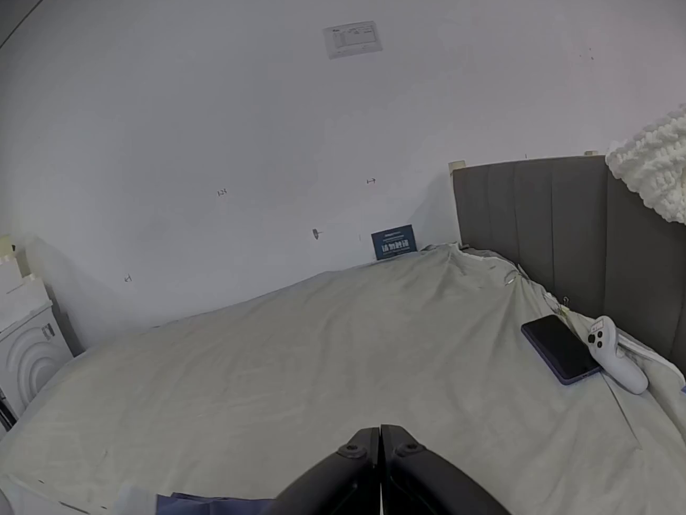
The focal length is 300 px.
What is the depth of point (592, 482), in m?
0.237
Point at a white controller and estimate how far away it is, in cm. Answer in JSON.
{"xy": [601, 339], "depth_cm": 36.5}
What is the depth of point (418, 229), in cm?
124.4
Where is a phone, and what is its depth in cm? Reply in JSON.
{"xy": [570, 359], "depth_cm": 41.3}
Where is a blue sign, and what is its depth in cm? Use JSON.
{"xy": [394, 241], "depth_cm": 124.7}
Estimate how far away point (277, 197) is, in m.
1.111
